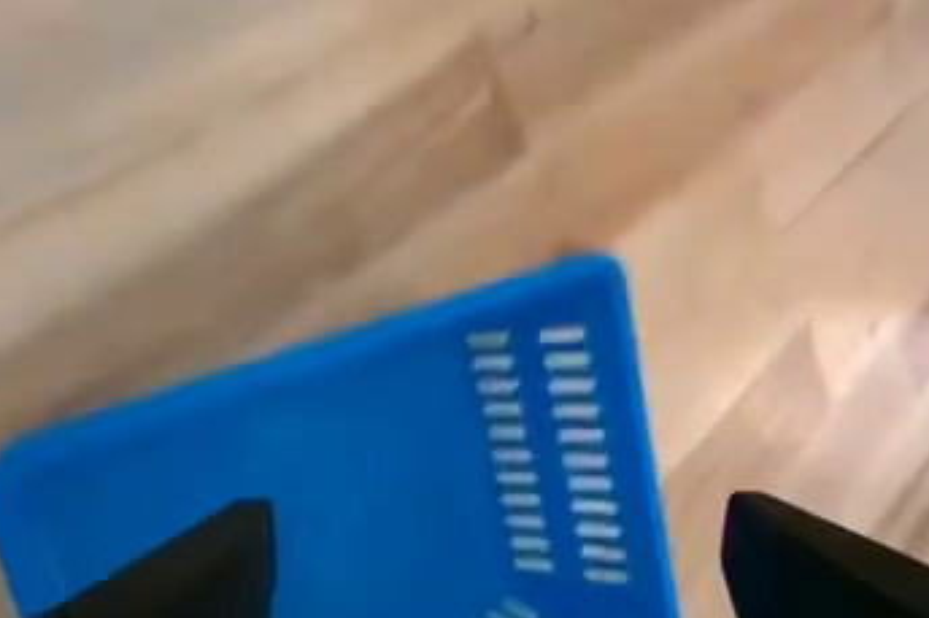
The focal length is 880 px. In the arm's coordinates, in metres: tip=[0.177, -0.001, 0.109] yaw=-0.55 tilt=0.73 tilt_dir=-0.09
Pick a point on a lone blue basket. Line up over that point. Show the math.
Lone blue basket: pixel (411, 538)
Going straight down, the gripper lands at: (147, 450)
Error right in the picture ≈ 0.077 m
Error up in the picture ≈ -0.032 m
Picture right, in the arm's axes = (cos(yaw), sin(yaw)) = (cos(-0.55), sin(-0.55)) = (0.853, -0.523)
Picture up, in the arm's axes = (-sin(yaw), cos(yaw)) = (0.523, 0.853)
Move = error right × picture right + error up × picture up = 0.077 × (0.853, -0.523) + (-0.032) × (0.523, 0.853) = (0.049, -0.068) m
New position = tip + move = (0.177, -0.001) + (0.049, -0.068) = (0.226, -0.069) m
Length of the move = √(0.049² + (-0.068)²) = 0.084 m
Lined up before moving (within 0.02 m)? 0.084 ≥ 0.02, so no
